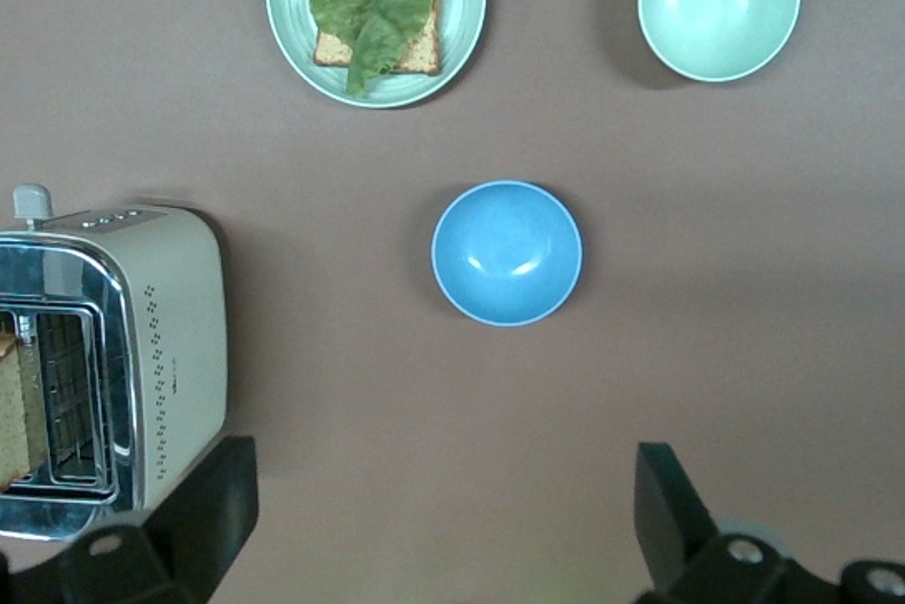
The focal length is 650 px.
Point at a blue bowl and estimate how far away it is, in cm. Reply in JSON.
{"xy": [506, 250], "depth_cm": 63.2}
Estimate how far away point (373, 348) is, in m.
0.665
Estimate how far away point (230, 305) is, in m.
0.662
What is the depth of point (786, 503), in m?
0.673
